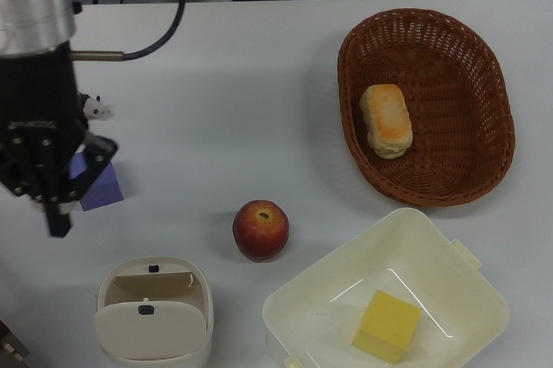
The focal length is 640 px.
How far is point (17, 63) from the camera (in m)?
0.483
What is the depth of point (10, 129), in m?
0.534
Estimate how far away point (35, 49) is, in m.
0.479
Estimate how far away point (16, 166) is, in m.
0.578
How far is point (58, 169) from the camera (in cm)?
54.9
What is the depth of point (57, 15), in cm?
46.6
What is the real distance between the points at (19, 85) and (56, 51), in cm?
4.9
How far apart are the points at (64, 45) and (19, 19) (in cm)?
6.5
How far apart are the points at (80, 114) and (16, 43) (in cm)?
8.7
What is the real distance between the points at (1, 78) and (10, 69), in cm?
1.1
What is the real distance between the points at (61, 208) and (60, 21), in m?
0.173
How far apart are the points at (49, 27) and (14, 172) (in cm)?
16.3
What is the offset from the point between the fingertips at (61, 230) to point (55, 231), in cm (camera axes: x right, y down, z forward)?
-0.2, 0.1, -1.0
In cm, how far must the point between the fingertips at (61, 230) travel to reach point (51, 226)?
1.6
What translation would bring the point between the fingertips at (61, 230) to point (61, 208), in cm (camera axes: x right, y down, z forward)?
0.7, -1.9, -2.4
